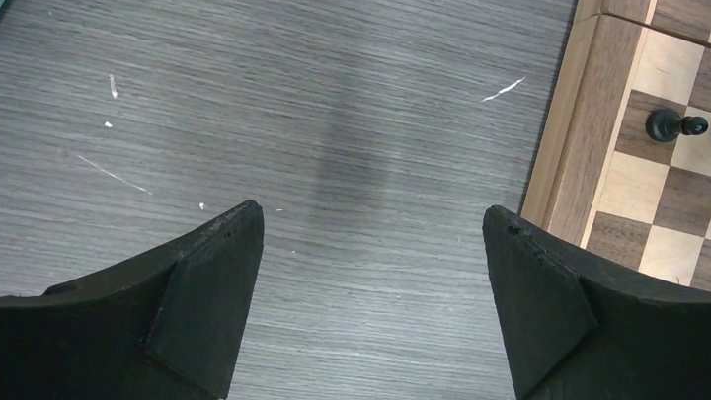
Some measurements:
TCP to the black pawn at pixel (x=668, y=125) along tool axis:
0.056 m
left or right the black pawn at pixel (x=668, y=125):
right
